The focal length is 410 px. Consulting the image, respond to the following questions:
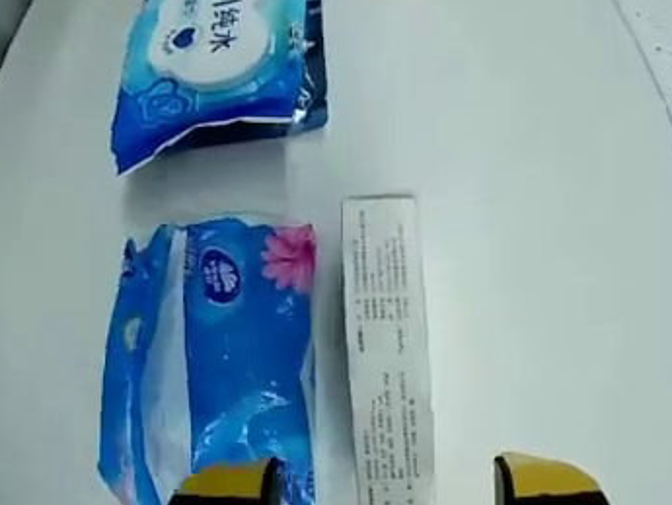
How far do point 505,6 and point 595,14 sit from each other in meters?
0.083

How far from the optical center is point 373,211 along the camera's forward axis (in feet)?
0.472

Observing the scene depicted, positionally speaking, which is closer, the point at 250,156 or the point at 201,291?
the point at 201,291

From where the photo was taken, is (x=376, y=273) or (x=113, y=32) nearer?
(x=376, y=273)

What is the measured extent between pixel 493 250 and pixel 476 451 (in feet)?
0.338

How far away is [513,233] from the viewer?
0.661 feet

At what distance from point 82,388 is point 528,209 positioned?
0.273 metres

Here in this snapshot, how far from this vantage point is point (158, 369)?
142 millimetres

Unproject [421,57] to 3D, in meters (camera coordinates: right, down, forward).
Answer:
(0.050, -0.122, 0.232)

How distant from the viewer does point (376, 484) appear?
12.1 cm

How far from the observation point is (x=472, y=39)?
0.769ft

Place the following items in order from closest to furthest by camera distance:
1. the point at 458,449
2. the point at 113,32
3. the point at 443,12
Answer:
the point at 458,449, the point at 443,12, the point at 113,32

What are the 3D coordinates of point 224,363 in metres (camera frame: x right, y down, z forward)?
(-0.041, 0.040, 0.142)

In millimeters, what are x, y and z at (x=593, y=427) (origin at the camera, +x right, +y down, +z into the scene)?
(135, 93, 173)

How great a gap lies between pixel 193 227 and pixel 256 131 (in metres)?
0.086

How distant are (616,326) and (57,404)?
0.331 m

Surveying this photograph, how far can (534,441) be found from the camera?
0.574 ft

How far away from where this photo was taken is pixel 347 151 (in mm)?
219

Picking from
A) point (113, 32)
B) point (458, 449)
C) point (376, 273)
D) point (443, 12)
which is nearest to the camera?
point (376, 273)

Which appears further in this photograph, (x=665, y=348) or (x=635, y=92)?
(x=635, y=92)

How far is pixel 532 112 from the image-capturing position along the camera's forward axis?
0.219 m

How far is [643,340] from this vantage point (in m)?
0.181

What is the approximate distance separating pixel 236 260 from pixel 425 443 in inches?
3.81
